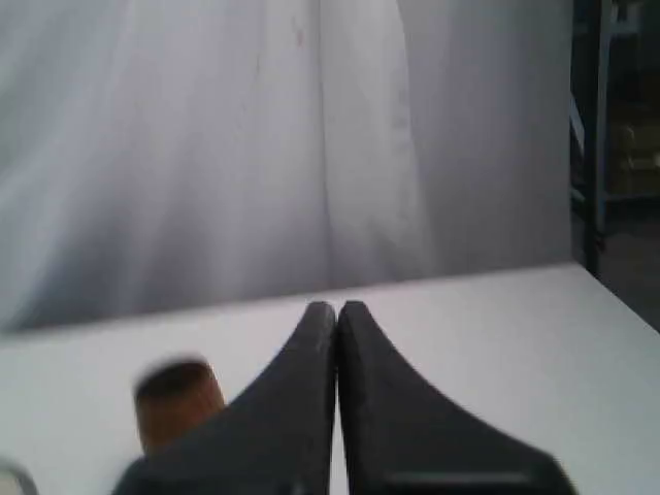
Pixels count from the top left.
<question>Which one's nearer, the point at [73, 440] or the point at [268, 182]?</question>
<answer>The nearer to the camera, of the point at [73, 440] and the point at [268, 182], is the point at [73, 440].</answer>
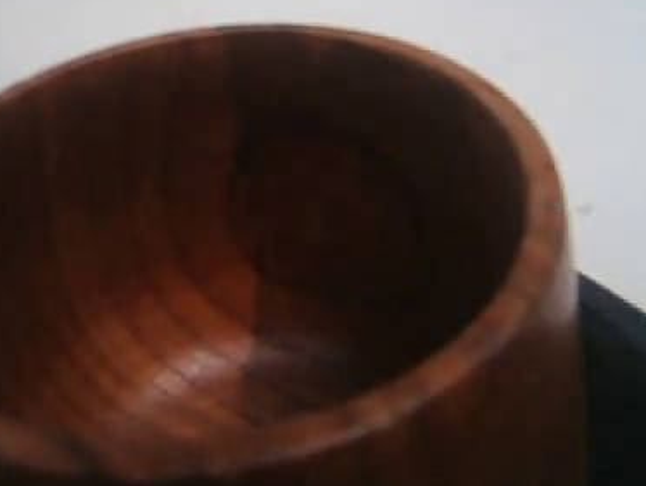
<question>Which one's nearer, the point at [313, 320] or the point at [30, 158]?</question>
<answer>The nearer to the camera, of the point at [313, 320] and the point at [30, 158], is the point at [30, 158].</answer>
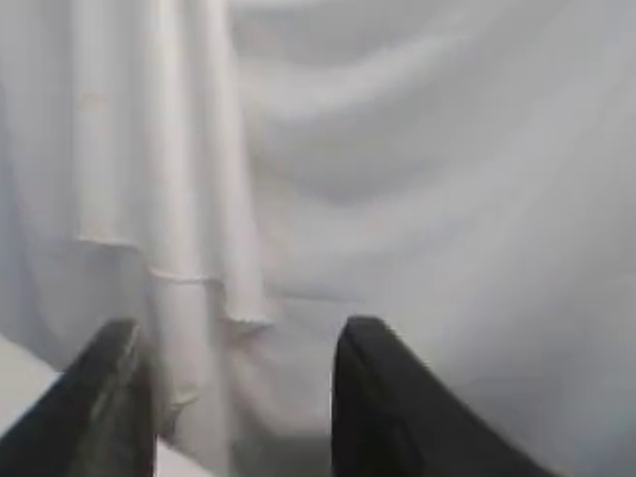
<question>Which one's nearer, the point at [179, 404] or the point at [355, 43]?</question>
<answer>The nearer to the camera, of the point at [179, 404] and the point at [355, 43], is the point at [355, 43].</answer>
